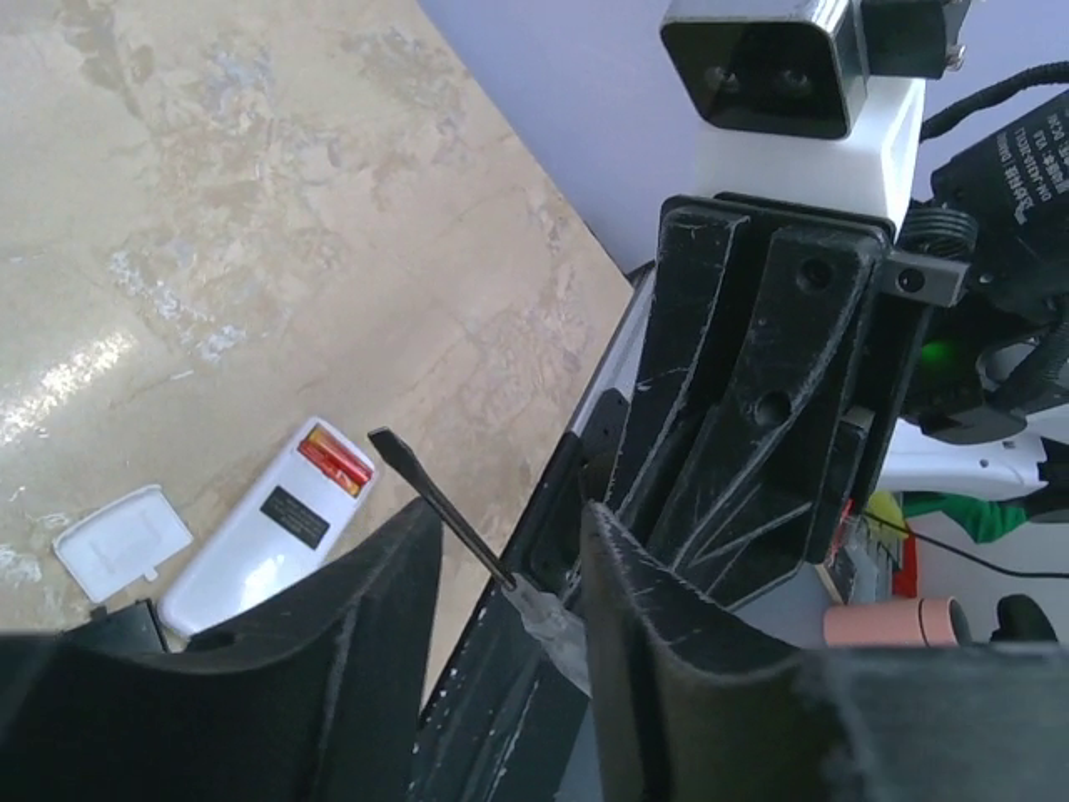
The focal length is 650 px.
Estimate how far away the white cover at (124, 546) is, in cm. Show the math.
Real size: about 3.6 cm
Edge pixels: (102, 509), (142, 575)
Apparent size = sqrt((142 - 102)^2 + (575 - 509)^2) = 77 px
Distance = focal length * real size / apparent size = 650 * 3.6 / 77 = 30.4 cm
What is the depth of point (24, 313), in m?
0.300
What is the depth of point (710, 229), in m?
0.166
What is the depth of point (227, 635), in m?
0.074
